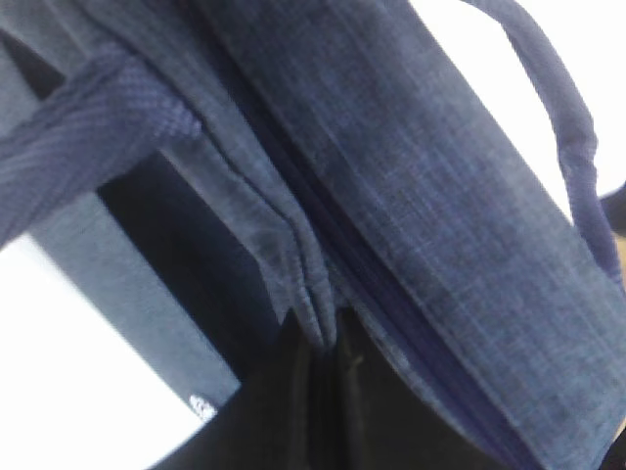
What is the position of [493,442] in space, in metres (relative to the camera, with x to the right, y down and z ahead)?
(0.057, 0.070, 0.153)

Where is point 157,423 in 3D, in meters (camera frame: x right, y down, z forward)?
(-0.085, 0.112, 0.266)

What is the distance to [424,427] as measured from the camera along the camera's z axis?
72 mm

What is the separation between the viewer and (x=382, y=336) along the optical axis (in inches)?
5.47

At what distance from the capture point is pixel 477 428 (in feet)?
0.497

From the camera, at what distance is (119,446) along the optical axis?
0.858 feet

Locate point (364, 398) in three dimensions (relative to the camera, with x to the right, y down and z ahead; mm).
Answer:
(9, 30, 82)

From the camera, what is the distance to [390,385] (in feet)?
0.275

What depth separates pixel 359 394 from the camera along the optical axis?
0.274ft

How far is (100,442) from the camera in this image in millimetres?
259

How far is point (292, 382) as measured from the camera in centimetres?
8.6

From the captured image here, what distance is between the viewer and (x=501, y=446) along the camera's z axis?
154 mm
